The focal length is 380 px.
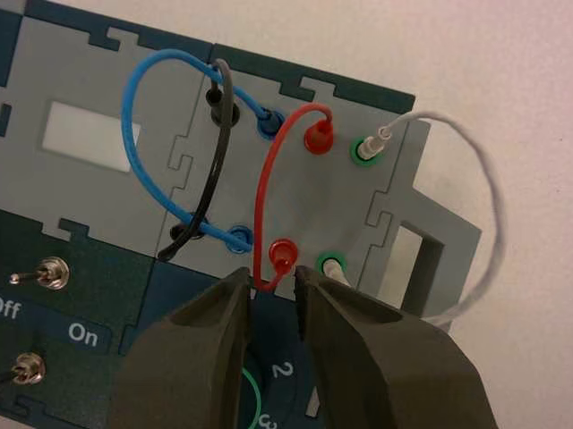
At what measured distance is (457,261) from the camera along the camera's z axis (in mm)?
186

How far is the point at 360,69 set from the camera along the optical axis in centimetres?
26.7

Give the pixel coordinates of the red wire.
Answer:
[261, 193]

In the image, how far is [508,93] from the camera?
26.9 cm

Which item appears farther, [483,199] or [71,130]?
[483,199]

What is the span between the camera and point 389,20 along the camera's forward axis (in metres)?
0.27

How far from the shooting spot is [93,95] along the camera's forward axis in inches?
7.19

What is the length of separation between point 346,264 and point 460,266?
0.05m

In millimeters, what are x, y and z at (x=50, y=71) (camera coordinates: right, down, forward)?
(-120, -73, 182)

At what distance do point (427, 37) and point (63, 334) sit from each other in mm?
291

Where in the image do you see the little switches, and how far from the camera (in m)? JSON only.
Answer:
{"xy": [52, 273], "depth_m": 0.181}

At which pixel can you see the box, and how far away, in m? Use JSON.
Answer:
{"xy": [85, 192], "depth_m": 0.185}

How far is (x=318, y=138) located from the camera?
0.580 ft

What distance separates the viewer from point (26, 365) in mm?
184

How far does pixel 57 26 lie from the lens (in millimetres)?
181

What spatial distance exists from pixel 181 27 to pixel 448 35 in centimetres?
18.5

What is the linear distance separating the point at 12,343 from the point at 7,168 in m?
0.09

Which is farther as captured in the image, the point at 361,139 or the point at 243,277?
the point at 361,139

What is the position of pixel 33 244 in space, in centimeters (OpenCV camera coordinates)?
(-13.2, 1.6, 18.6)

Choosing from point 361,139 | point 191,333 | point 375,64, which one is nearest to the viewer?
point 191,333
